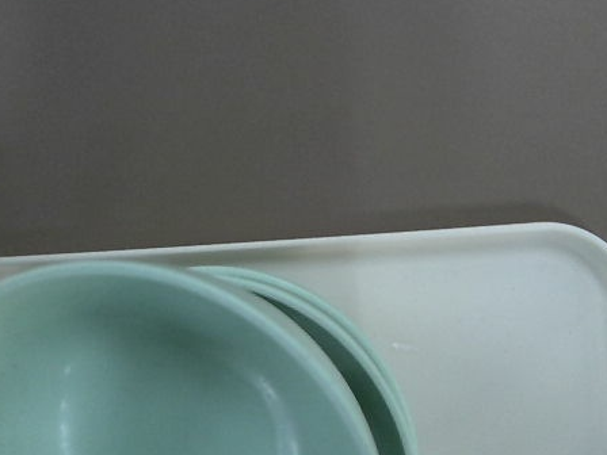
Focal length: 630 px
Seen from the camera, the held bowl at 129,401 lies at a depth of 8.4 inches.
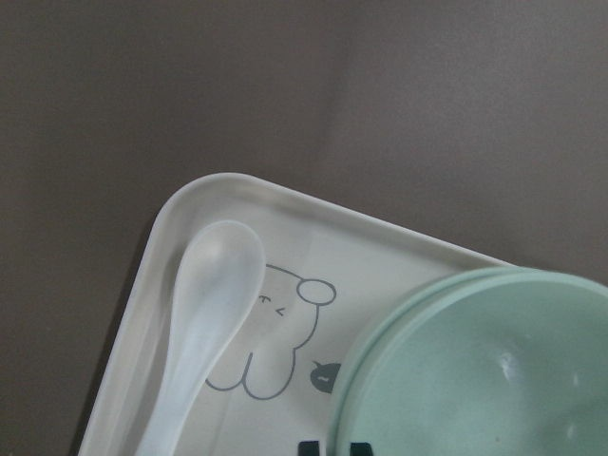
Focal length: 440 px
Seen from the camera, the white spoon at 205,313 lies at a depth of 7.7 inches.
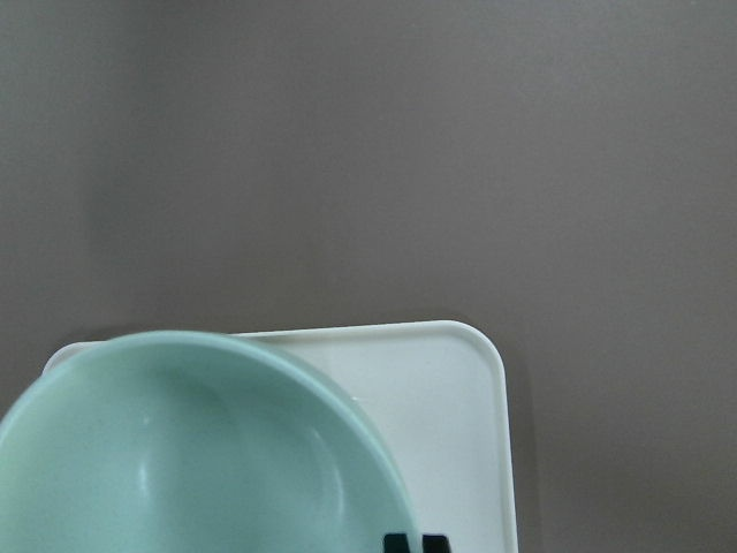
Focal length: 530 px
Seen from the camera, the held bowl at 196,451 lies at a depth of 8.2 inches.
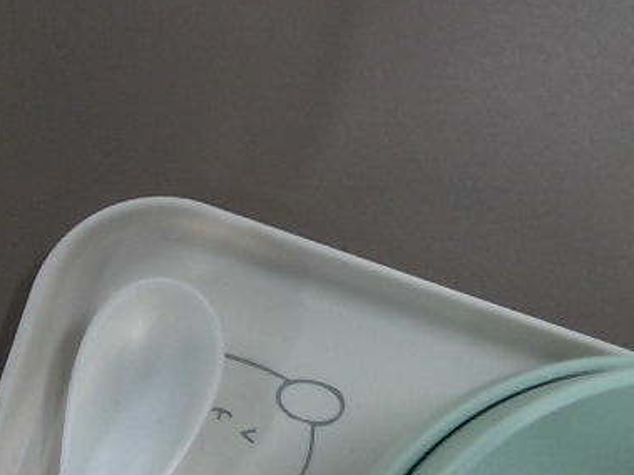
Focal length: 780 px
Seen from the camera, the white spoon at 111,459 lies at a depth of 7.7 inches.
